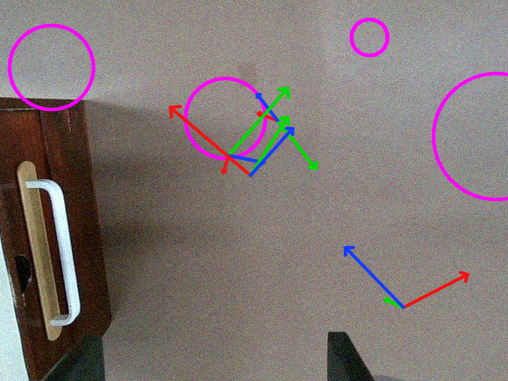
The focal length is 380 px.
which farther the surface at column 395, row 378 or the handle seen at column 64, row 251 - the surface at column 395, row 378
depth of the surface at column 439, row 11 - 50 centimeters
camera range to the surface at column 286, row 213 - 56 centimeters
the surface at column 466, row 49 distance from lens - 51 centimeters
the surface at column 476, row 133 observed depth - 53 centimeters
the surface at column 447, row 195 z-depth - 55 centimeters
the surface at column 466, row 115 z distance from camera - 53 centimeters
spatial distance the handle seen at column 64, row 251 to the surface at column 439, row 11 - 54 centimeters
